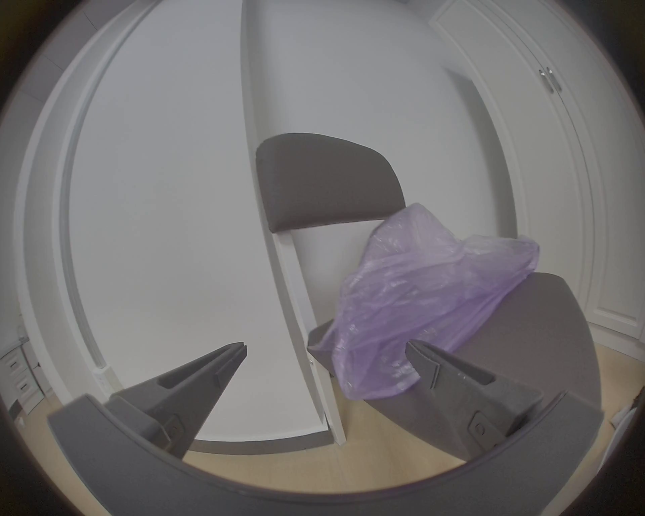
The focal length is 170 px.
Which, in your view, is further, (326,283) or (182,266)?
(326,283)

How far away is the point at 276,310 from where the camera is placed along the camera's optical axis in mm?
310

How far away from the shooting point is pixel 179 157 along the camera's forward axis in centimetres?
25.4

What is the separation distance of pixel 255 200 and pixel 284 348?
285mm

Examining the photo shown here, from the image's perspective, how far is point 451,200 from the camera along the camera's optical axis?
69.1 centimetres

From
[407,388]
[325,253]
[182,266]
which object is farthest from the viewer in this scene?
[325,253]

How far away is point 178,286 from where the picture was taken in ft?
0.901

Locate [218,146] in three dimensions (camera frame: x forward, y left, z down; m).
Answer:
(0.266, 0.196, -0.214)

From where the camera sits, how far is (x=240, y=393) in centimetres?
30.6

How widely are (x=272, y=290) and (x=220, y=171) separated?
0.796 feet

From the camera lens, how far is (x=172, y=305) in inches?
10.78

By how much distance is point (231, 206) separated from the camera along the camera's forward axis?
0.925 feet

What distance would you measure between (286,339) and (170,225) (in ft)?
1.034

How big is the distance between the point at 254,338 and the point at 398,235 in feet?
1.030

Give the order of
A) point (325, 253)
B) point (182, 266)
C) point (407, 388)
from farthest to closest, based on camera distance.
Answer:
point (325, 253) > point (182, 266) > point (407, 388)

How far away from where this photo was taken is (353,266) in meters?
0.616

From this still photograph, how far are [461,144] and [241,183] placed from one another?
1.108m

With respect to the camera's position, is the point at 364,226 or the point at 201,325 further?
the point at 364,226

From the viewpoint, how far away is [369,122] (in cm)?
58.9

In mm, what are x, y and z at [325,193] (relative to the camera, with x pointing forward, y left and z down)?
(306, -7, -119)

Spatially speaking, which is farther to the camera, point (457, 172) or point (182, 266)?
point (457, 172)

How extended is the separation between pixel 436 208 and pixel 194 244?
0.873 meters

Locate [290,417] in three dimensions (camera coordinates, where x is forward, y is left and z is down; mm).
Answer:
(330, 77, 386)
